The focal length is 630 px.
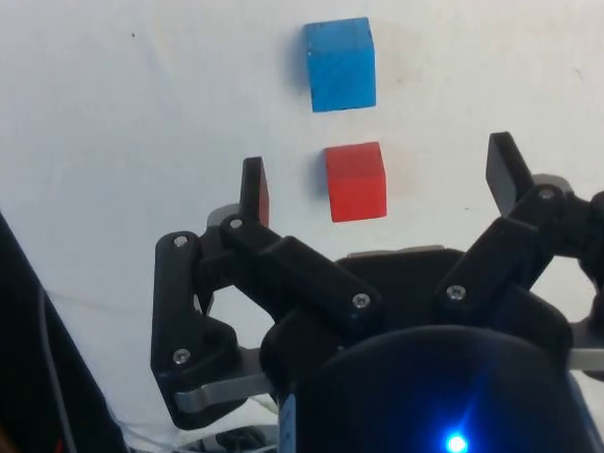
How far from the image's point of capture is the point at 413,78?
0.528 m

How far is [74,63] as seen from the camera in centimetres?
51.2

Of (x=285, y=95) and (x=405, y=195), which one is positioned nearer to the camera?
(x=285, y=95)

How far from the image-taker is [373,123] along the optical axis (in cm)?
55.6

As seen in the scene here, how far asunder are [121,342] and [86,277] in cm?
11.8

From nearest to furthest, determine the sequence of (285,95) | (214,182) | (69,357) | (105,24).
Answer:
(105,24), (285,95), (214,182), (69,357)

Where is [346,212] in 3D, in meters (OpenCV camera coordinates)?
(0.039, -0.012, 0.557)

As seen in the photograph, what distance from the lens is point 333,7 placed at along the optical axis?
1.593 feet

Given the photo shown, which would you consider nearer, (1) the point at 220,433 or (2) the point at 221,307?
(2) the point at 221,307

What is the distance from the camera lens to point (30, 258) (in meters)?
0.661

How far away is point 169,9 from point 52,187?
21.6 cm

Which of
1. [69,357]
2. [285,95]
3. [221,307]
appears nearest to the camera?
[285,95]

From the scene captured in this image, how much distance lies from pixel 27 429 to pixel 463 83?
89.6 cm

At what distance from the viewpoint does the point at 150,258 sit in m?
0.666

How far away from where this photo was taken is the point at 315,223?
0.635 m

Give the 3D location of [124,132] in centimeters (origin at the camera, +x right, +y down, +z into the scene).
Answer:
(-15.5, -8.2, 55.7)

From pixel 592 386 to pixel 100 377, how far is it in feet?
2.112

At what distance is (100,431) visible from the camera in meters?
0.961

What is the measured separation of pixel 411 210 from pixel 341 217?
10.0 cm

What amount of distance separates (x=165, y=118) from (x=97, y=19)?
3.75 inches

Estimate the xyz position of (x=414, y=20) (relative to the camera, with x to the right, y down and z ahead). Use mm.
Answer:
(87, -158, 495)

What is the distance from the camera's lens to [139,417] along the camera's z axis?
0.880 metres
